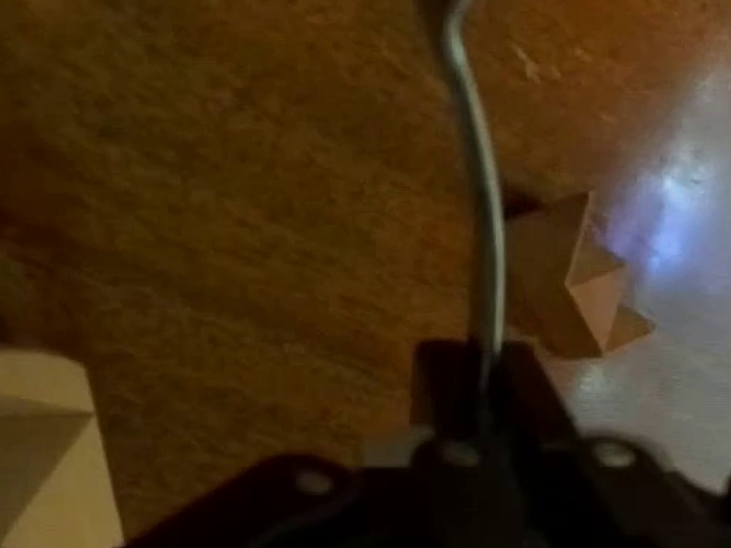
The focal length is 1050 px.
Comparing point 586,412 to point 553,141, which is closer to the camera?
point 553,141

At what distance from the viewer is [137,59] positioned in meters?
0.196

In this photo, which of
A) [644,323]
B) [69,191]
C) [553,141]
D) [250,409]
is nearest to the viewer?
[69,191]

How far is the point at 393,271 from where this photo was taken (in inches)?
10.25

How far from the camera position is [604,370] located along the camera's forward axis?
13.44 inches

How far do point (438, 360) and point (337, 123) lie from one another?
0.288ft

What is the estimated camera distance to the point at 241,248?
226 millimetres

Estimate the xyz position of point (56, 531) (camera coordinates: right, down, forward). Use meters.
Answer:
(-0.056, 0.047, 0.185)

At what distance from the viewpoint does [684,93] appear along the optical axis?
322 millimetres

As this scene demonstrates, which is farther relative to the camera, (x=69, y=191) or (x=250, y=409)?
(x=250, y=409)

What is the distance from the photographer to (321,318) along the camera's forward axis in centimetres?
24.8

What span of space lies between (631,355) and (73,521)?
215mm

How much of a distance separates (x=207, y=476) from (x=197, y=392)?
0.89 inches

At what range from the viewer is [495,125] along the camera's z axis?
26.9 centimetres

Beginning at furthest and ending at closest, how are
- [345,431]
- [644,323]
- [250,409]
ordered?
[644,323]
[345,431]
[250,409]

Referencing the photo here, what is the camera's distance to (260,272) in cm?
23.1

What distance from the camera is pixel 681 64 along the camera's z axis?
0.317 meters

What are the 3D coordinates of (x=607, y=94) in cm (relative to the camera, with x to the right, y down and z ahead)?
(6.6, -5.0, 29.8)

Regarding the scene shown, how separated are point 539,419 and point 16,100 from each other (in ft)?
0.350

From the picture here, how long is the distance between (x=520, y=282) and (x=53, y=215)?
13.8cm

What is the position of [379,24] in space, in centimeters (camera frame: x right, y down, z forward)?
(0.3, -5.5, 23.4)

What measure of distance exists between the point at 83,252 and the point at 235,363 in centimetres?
5.0
